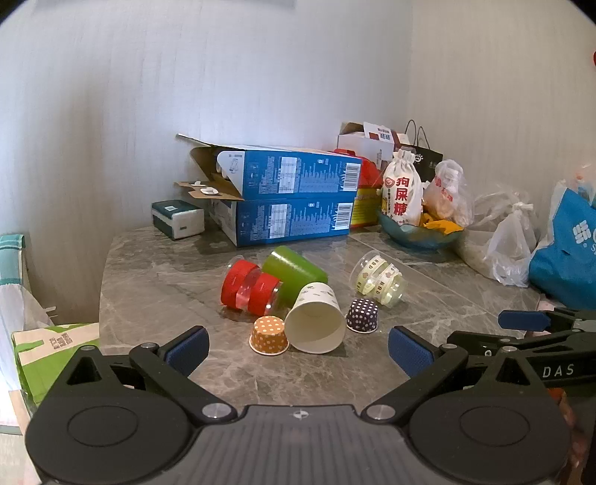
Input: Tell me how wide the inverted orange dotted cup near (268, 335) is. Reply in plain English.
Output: A grasp on the inverted orange dotted cup near (268, 335) requires a jaw opening of about 4.1 centimetres.
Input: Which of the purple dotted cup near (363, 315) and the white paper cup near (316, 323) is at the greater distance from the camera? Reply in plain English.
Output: Measured from the camera, the farther of the purple dotted cup near (363, 315) and the white paper cup near (316, 323) is the purple dotted cup.
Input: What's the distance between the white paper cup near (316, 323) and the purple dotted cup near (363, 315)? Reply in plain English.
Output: Between the white paper cup near (316, 323) and the purple dotted cup near (363, 315), the distance is 8.2 centimetres.
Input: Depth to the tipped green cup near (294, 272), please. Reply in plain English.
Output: Measured from the camera, the tipped green cup near (294, 272) is 38.5 centimetres away.
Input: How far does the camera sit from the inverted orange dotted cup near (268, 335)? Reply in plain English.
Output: The inverted orange dotted cup near (268, 335) appears at a camera distance of 30.4 centimetres.
